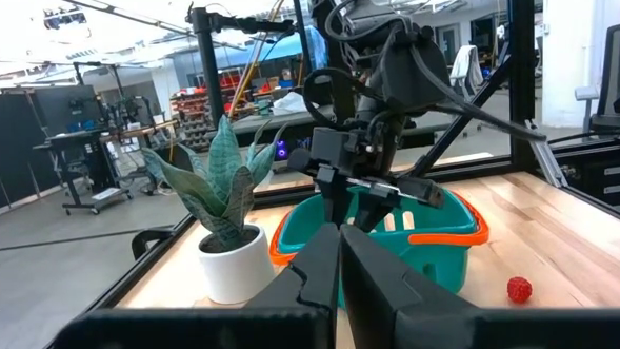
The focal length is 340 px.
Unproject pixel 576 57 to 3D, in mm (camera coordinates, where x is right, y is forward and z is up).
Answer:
(2570, 3287, 1129)

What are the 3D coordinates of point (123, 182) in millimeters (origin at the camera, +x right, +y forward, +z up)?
(-2326, 4212, -104)

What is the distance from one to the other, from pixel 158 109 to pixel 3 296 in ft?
10.262

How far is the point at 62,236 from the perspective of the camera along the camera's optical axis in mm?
3137

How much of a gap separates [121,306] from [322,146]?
0.380 m

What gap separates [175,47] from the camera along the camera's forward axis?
463.2 centimetres

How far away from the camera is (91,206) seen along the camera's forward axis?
356.4cm

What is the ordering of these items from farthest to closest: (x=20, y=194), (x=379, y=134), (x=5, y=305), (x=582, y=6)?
(x=20, y=194) → (x=582, y=6) → (x=5, y=305) → (x=379, y=134)

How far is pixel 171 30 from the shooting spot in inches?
179.18

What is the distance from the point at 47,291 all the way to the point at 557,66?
4.822 m

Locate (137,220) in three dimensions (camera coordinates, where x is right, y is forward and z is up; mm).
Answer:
(-1646, 3217, -441)

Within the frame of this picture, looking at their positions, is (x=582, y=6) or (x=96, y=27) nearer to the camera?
(x=582, y=6)

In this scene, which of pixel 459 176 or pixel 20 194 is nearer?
pixel 459 176

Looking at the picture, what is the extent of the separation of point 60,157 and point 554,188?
4.498 metres

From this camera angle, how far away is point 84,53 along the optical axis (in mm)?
4395

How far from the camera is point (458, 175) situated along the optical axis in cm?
78.6

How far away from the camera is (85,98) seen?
13.083 ft

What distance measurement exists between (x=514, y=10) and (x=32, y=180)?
5322 mm

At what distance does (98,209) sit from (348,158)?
410.9 centimetres

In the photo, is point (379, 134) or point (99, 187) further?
point (99, 187)

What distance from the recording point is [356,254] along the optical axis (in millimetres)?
82

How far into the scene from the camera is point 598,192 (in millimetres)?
740

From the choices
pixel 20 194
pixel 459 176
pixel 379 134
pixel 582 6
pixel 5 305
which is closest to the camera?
pixel 379 134
